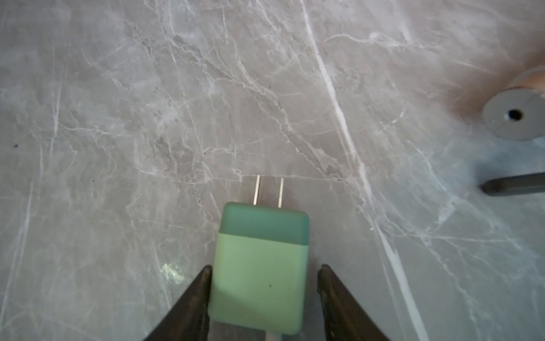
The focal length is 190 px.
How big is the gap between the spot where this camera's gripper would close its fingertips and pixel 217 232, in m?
0.036

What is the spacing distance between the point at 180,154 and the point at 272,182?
64 mm

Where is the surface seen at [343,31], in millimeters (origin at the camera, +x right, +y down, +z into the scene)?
(61, -99, 151)

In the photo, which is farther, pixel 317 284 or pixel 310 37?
pixel 310 37

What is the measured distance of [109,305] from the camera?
0.102 meters

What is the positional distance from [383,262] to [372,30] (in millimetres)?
156

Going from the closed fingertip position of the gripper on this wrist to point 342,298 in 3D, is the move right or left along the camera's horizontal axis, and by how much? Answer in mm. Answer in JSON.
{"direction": "right", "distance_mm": 28}

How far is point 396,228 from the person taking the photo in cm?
10.7

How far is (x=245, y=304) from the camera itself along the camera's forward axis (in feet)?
0.256

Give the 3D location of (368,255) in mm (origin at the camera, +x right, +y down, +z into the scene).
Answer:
(55, 45, 104)

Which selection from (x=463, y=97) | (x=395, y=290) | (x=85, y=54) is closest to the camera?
(x=395, y=290)

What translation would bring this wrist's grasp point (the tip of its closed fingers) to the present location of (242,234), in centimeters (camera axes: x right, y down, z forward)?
(-1.1, -2.3, -1.0)

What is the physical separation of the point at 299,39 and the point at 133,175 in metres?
0.152

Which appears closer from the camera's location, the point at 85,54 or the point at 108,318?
the point at 108,318

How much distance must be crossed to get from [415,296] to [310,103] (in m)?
0.118

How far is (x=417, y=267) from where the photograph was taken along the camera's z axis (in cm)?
10.1

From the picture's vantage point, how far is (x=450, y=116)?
4.92 inches

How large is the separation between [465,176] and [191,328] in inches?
6.29

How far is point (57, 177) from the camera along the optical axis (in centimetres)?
12.6

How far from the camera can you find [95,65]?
0.501ft

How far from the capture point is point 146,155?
0.127m

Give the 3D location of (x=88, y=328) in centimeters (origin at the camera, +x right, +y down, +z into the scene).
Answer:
(-9.3, 7.9, 10.0)

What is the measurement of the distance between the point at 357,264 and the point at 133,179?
14.2cm

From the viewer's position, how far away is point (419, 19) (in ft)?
0.495

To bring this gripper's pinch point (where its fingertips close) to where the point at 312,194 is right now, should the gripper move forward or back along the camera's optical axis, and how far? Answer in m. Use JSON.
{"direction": "forward", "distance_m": 0.019}

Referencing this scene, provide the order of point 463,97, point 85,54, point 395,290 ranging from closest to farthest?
point 395,290 → point 463,97 → point 85,54

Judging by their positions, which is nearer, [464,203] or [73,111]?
[464,203]
